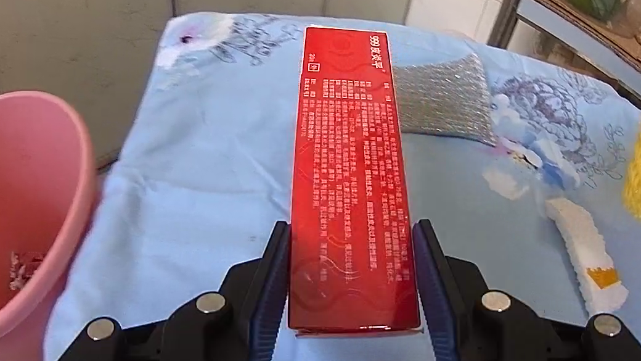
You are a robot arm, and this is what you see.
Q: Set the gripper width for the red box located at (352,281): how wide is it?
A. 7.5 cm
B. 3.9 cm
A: B
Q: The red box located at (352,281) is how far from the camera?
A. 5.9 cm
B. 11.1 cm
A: B
